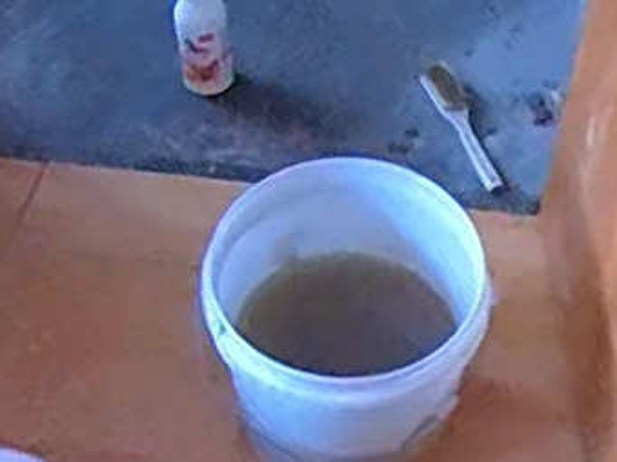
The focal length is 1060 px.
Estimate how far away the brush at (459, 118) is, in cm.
132.8
